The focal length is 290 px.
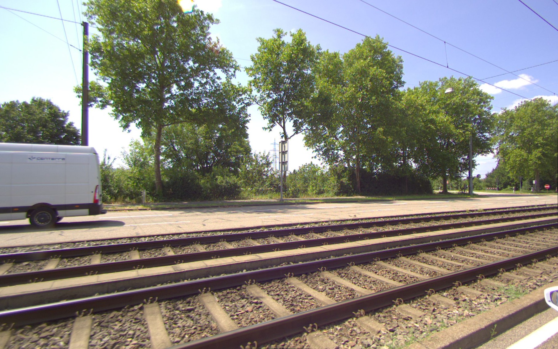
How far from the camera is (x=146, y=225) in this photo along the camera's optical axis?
936cm

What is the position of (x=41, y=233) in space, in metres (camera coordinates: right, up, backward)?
(-6.55, -1.51, -7.83)

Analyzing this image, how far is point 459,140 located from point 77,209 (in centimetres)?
5042

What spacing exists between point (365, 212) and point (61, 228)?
1190cm

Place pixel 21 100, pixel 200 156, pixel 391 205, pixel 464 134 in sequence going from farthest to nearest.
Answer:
pixel 200 156 > pixel 464 134 > pixel 21 100 > pixel 391 205

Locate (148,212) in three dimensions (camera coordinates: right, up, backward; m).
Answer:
(-6.42, -1.68, -13.91)

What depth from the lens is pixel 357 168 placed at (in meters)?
37.8

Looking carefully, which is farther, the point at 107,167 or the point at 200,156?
the point at 200,156

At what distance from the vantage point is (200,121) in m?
21.8

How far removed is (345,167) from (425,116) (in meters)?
13.0

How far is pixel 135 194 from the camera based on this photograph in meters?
10.8

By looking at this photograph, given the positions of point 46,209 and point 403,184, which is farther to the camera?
point 403,184

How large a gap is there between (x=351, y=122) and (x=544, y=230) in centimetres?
2889

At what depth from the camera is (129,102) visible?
803 inches

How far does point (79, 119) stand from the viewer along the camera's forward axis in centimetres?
1891

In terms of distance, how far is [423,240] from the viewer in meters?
7.33

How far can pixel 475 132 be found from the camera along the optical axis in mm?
46642

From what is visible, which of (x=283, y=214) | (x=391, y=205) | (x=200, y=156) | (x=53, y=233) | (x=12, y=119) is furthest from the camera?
(x=200, y=156)

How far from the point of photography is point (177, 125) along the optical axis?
170ft

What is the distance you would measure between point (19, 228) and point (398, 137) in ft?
106

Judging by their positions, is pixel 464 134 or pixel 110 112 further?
pixel 464 134

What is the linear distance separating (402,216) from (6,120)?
36.9 meters

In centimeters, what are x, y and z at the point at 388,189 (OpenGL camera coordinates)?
(1508, -175, -4008)
